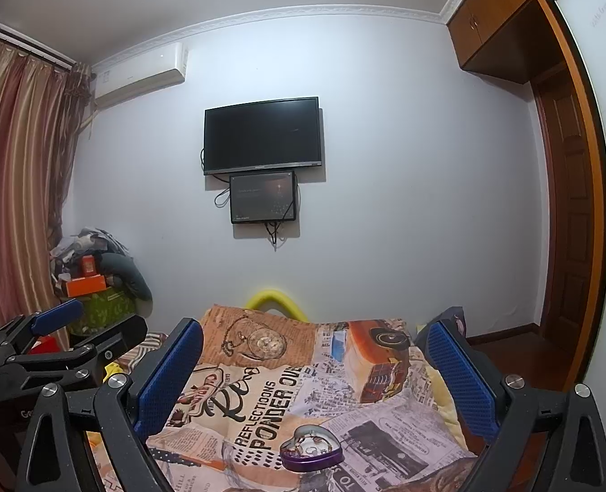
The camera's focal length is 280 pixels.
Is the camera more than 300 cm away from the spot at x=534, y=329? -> No
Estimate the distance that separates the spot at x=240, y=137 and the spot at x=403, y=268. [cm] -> 130.1 cm
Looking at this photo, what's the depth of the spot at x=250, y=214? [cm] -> 162.5 cm
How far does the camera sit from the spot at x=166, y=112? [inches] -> 65.9 in
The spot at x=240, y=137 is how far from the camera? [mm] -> 1585 mm
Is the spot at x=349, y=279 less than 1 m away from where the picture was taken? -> No
